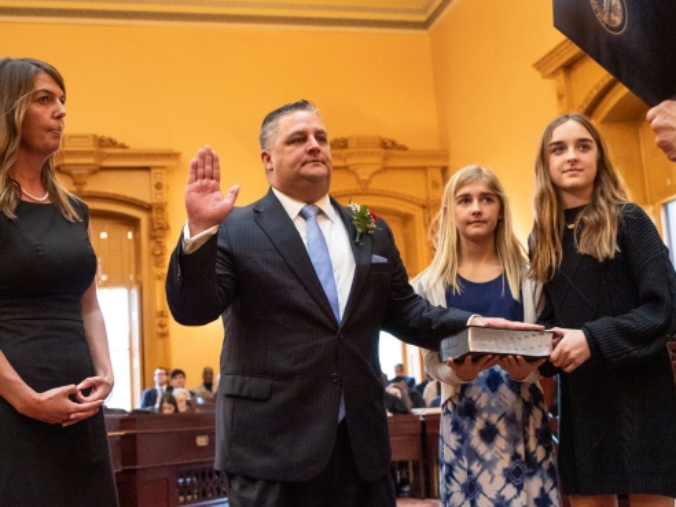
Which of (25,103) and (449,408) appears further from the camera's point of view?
(449,408)

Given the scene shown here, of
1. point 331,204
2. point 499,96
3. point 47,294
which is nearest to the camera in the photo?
point 47,294

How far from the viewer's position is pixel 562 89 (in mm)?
10164

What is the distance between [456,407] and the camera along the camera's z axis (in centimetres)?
269

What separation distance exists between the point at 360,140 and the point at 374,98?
40.5 inches

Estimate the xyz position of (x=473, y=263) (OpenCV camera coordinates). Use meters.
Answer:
(0.43, 0.03, 2.89)

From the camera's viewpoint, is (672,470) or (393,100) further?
(393,100)

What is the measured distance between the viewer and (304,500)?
2119 millimetres

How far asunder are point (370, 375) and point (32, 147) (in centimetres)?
100

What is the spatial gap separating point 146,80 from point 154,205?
1859mm

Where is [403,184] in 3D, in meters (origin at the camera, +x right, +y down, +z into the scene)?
(0.96, -1.01, 13.30)

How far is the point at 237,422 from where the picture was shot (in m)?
2.15

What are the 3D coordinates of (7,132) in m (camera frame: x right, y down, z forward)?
(-0.79, -0.29, 2.17)

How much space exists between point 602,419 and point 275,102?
11.3m

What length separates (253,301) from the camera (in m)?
2.23

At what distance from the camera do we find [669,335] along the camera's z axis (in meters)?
2.40

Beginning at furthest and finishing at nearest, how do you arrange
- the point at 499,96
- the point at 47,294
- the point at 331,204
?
the point at 499,96 > the point at 331,204 > the point at 47,294

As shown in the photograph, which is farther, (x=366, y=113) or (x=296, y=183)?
(x=366, y=113)

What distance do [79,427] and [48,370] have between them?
0.15m

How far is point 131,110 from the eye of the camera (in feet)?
42.1

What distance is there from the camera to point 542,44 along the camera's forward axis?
35.5 ft

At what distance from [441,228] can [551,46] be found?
27.0 feet

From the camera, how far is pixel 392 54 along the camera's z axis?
1396 centimetres
